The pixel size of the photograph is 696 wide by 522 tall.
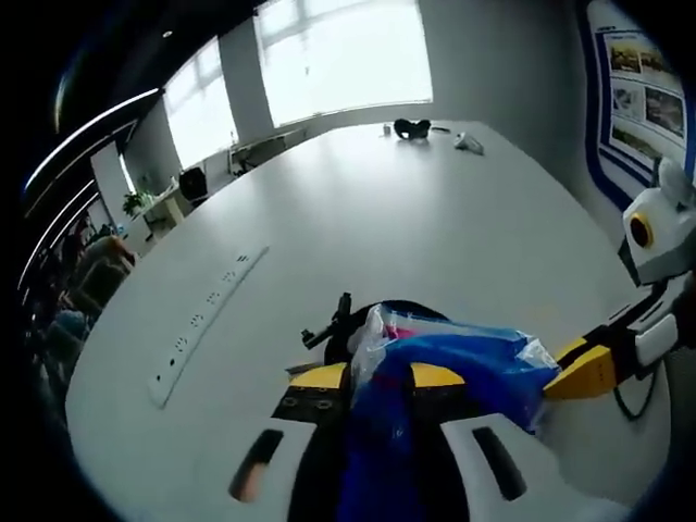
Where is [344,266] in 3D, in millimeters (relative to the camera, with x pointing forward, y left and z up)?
(280, 32, 1)

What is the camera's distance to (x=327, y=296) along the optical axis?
0.247 metres

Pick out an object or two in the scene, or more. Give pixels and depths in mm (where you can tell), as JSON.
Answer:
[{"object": "white power strip", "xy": [203, 314], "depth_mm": 251}, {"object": "blue plastic bag", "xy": [457, 364], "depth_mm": 123}, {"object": "white table", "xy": [435, 228], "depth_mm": 312}, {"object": "black cable", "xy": [634, 415]}]

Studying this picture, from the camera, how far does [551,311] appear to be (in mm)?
178

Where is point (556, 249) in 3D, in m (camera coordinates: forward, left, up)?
(0.241, -0.257, 0.026)

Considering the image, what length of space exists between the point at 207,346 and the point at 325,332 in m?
0.164

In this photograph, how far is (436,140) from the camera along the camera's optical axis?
29.92 inches

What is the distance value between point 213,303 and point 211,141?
11.784 feet

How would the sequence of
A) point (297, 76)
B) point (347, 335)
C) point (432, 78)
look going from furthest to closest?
point (297, 76) > point (432, 78) > point (347, 335)

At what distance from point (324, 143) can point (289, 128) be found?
1579mm

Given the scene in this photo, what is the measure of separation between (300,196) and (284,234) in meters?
0.164

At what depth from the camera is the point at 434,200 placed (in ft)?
1.234

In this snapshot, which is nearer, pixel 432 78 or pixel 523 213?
pixel 523 213

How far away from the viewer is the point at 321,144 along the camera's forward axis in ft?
3.438

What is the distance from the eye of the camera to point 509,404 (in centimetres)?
10.6

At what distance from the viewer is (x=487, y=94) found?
1.404m

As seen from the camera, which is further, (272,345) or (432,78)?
(432,78)

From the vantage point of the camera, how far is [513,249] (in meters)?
0.256
